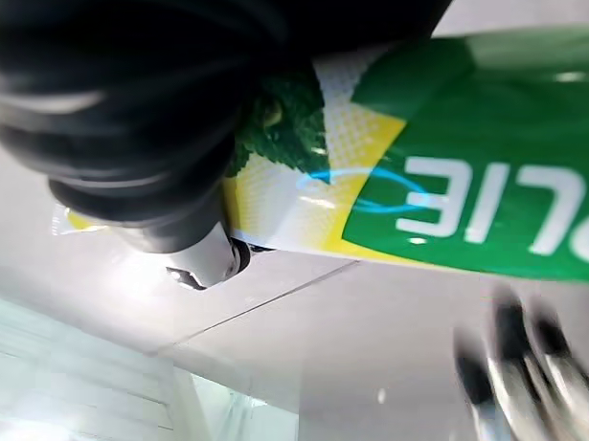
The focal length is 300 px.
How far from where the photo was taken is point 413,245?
0.081 m

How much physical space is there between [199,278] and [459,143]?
0.273ft

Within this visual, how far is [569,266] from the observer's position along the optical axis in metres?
0.069

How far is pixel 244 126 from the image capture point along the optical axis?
75mm

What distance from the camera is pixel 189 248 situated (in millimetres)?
85

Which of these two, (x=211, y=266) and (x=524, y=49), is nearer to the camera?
(x=524, y=49)

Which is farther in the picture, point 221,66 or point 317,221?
point 317,221

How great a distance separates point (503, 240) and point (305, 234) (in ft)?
0.159

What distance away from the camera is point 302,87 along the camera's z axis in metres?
0.070

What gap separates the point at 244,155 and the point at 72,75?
38 mm

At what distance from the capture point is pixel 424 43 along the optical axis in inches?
2.78

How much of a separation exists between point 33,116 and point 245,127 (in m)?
0.042

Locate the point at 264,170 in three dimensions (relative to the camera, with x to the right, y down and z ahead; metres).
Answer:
(-0.008, -0.013, 0.082)

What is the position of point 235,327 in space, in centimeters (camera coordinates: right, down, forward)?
(-20.7, 37.2, 101.7)

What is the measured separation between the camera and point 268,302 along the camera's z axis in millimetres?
897

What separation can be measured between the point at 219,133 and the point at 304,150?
0.024 m

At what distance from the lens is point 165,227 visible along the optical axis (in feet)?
0.252

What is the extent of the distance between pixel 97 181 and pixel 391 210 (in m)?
0.073

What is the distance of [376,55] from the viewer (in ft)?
0.236

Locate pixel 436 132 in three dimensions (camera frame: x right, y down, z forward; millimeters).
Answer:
(28, -18, 63)
